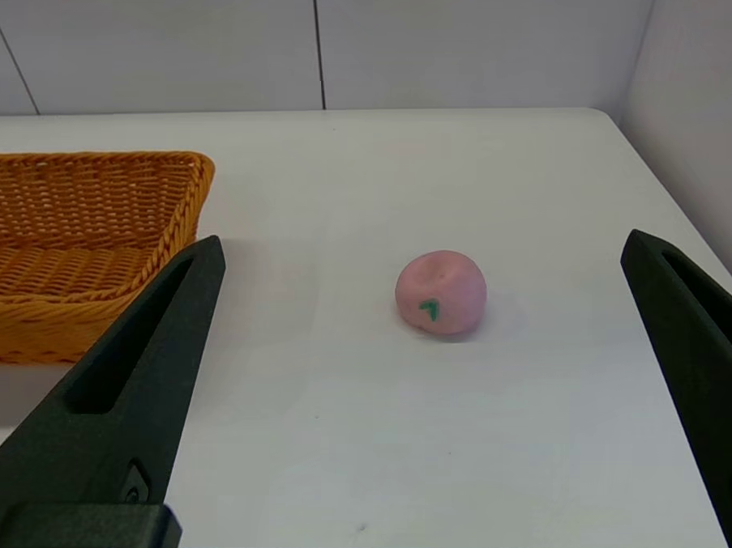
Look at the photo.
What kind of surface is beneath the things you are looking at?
They are on a plain, smooth white tabletop.

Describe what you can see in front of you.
A pink, round object with a small green mark sits on a white surface, and part of an orange-brown woven basket is visible on the left. Two dark gripper fingers reach in from the sides, and pale panels stand behind and to the right.

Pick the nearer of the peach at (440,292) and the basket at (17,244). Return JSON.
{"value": "peach"}

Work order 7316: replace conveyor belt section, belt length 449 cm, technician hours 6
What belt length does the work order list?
The work order lists a belt length of 449 cm.

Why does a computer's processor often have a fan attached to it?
The fan carries away heat so that the processor doesn't overheat.

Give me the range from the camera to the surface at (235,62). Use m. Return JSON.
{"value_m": 0.602}

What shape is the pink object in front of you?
It is round, like a slightly flattened ball.

